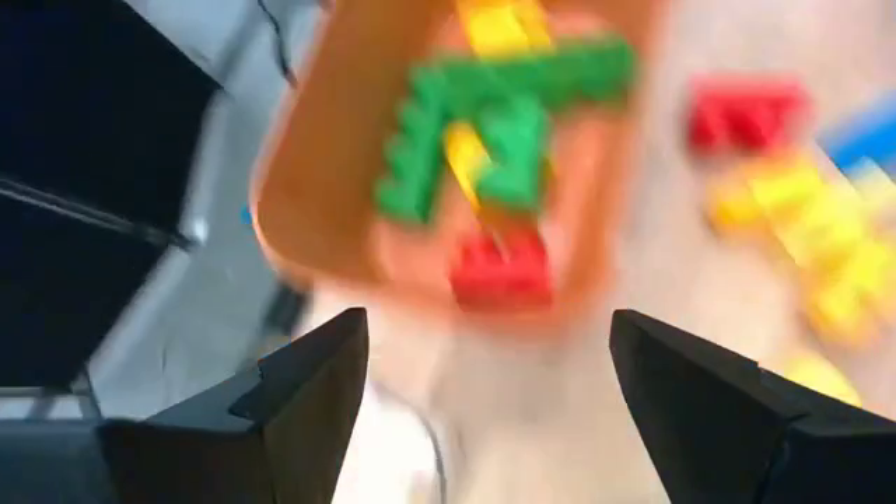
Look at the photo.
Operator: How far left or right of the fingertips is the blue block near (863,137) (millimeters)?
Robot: 246 mm to the right, roughly.
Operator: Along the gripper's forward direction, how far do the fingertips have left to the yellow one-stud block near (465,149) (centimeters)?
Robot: Still 21.4 cm.
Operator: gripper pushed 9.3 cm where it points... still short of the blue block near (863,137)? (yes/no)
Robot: yes
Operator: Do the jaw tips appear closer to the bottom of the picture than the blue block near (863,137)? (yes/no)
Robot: Yes.
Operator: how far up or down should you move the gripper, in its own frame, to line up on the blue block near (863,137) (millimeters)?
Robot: It's 29 mm up.
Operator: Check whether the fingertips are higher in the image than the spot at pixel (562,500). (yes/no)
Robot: Yes.
